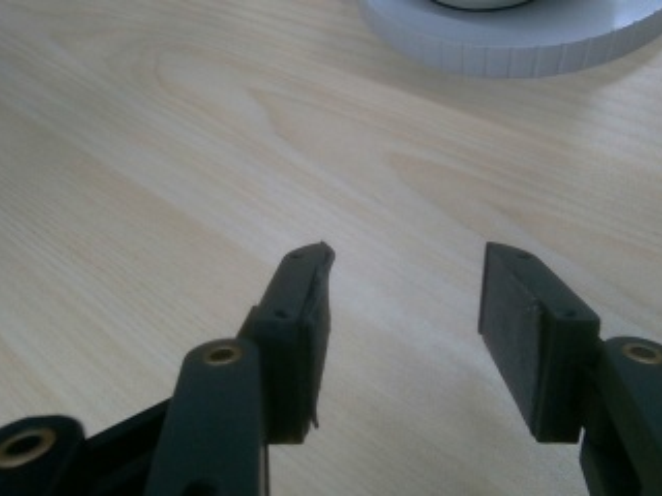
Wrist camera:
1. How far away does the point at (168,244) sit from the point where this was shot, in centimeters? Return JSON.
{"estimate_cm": 18.9}
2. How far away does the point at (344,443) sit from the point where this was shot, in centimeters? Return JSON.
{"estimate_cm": 13.5}
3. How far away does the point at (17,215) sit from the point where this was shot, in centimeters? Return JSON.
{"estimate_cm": 22.0}
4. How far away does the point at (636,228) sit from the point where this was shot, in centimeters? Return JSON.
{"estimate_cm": 14.4}
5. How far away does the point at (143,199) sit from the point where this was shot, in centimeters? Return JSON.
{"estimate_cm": 20.5}
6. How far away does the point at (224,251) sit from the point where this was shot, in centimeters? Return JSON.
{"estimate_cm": 18.1}
